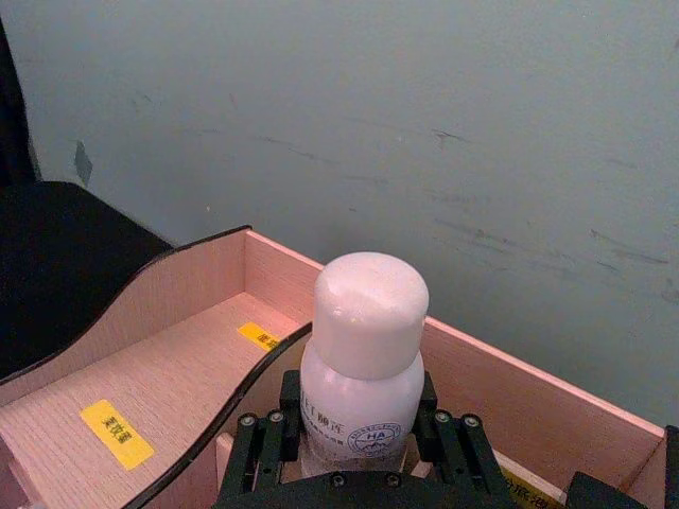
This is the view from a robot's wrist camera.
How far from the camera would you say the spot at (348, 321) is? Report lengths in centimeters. approximately 11.3 centimeters
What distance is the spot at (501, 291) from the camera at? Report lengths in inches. approximately 11.5 inches
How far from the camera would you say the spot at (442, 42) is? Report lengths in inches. approximately 10.4 inches
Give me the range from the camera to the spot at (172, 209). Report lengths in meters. approximately 0.546 meters
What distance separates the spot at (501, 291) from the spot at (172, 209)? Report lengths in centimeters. approximately 42.6 centimeters
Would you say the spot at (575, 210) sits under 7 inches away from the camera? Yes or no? no
